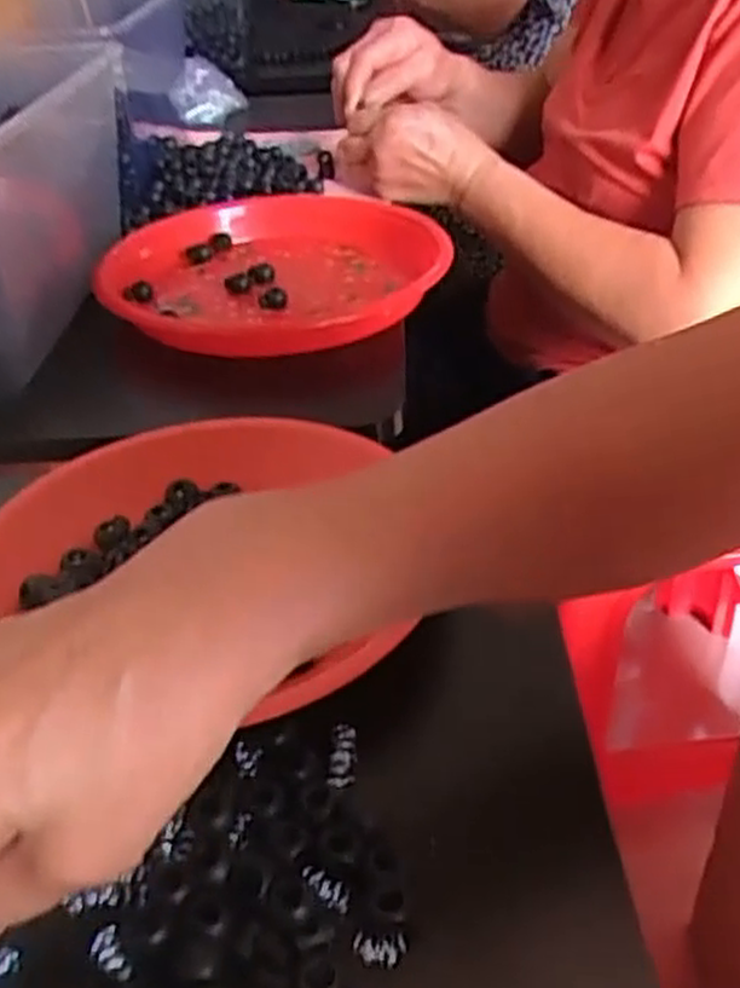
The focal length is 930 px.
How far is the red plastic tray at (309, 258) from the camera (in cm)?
66.6
